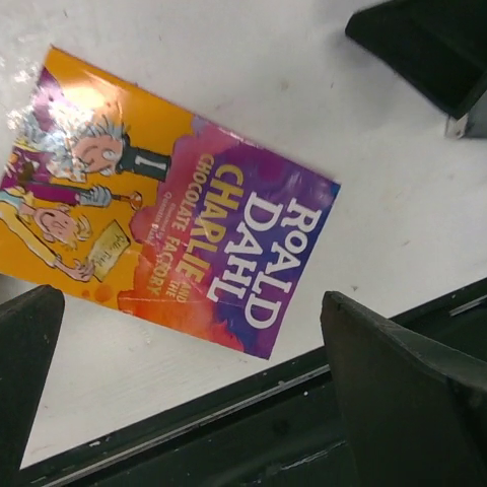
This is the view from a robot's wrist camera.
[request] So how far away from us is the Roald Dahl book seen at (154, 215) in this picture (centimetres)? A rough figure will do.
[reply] It's about 27 cm away.
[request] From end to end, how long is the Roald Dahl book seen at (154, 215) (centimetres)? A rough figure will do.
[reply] I'd put the Roald Dahl book seen at (154, 215) at 19 cm.
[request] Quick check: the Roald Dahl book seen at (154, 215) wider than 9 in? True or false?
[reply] false
